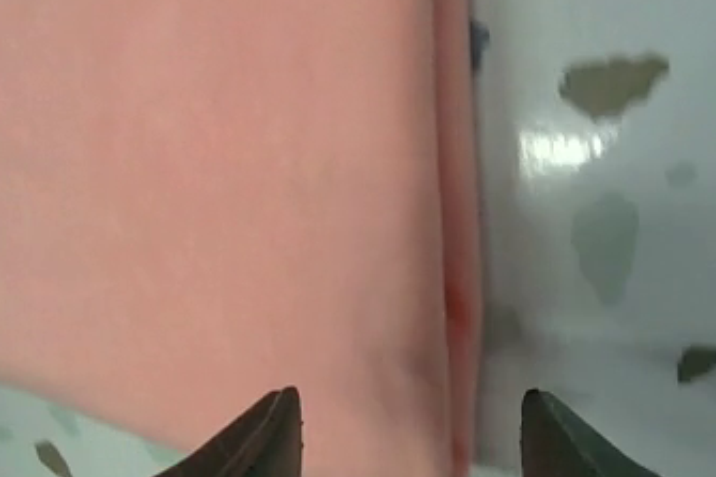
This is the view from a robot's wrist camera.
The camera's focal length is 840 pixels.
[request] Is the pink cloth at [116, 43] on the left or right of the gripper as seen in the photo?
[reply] Left.
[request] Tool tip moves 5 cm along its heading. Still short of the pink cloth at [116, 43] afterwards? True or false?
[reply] True.
